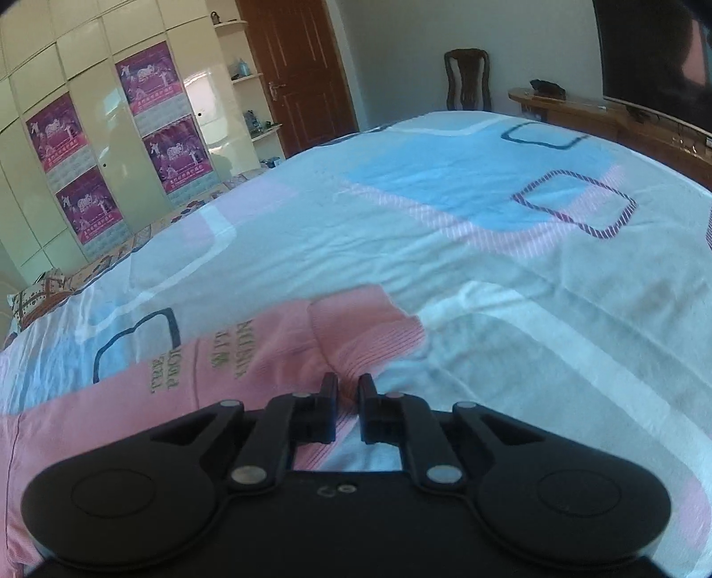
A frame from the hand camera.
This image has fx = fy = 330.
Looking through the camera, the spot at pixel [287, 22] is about 218.4 cm away.
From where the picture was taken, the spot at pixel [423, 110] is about 235.8 cm away.
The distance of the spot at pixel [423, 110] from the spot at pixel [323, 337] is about 278.6 cm.
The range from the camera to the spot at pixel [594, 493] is 4.2 cm.
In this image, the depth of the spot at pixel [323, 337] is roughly 16.7 cm.
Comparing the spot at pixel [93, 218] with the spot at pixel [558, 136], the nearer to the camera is the spot at pixel [558, 136].
